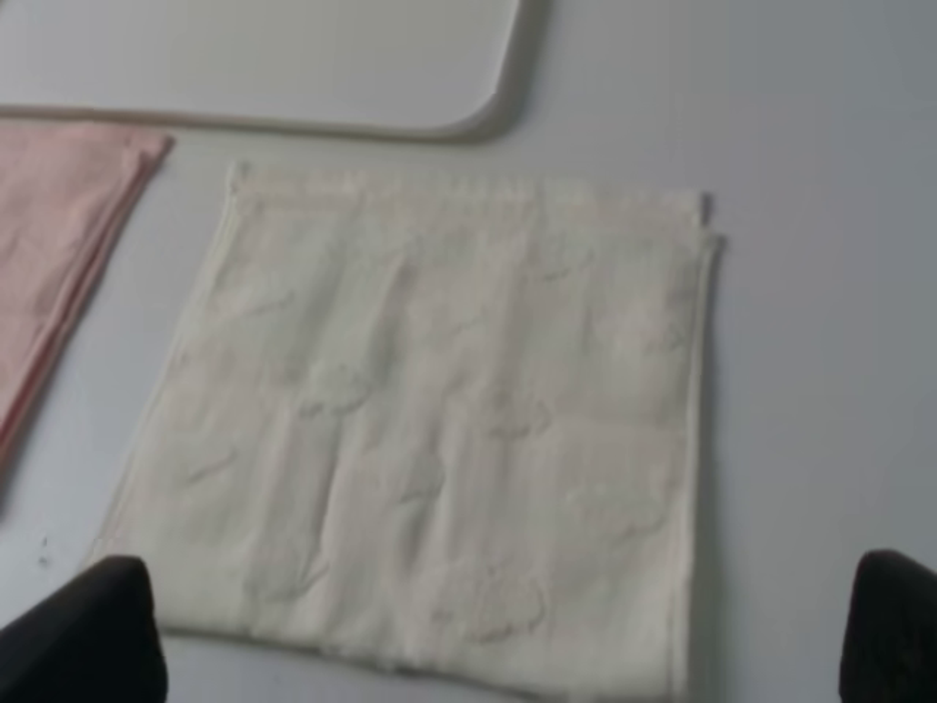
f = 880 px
* **the white towel at pixel (415, 454) est. width (cm):** 24.1
* **the pink towel at pixel (73, 179) distance to camera (cm):** 48.4
* **straight-line distance the pink towel at pixel (73, 179) to the white towel at pixel (415, 454) (cm):** 26.4
* **range to the white towel at pixel (415, 454) (cm):** 36.5
